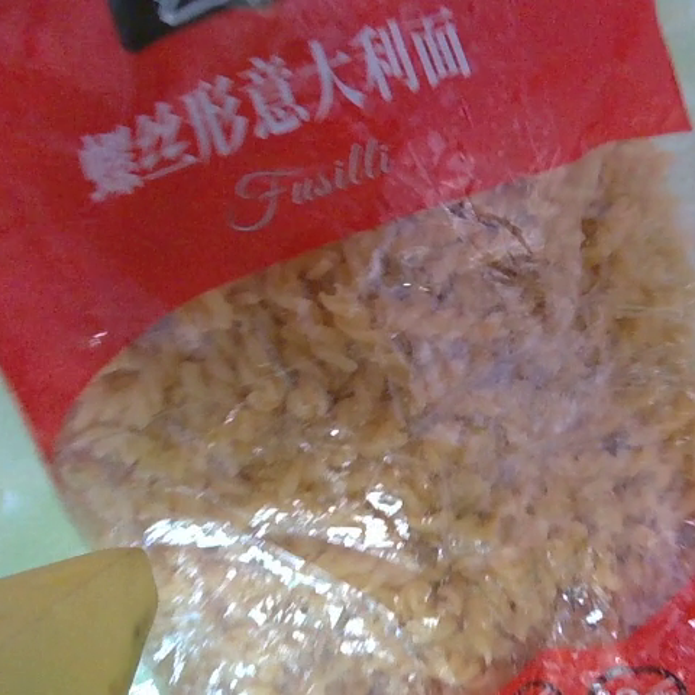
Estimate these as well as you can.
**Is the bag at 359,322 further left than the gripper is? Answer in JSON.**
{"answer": true}

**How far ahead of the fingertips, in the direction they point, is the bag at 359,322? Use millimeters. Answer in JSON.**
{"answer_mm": 33}

